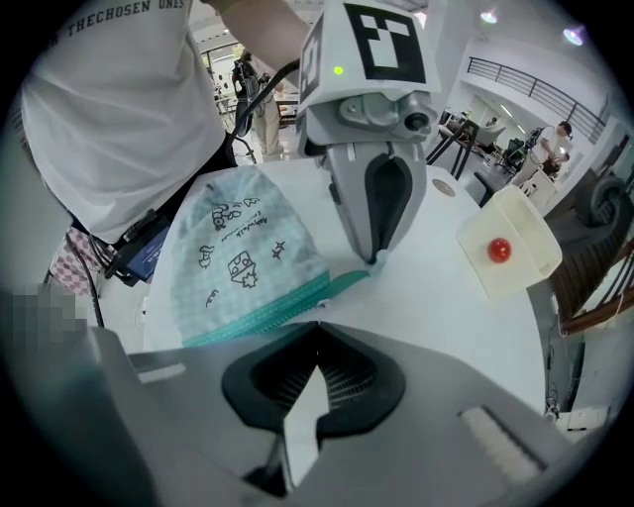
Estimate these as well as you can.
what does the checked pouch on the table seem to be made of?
it looks like it's made of fabric.
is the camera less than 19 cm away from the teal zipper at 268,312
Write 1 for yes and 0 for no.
1
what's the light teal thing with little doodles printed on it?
it's a zippered pouch.
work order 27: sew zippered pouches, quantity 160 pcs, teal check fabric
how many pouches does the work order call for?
160 pcs
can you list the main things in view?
there's a teal pouch, a gripper with a black and white marker on it, a cream bin with a small red ball in it, a white table, and a few people.
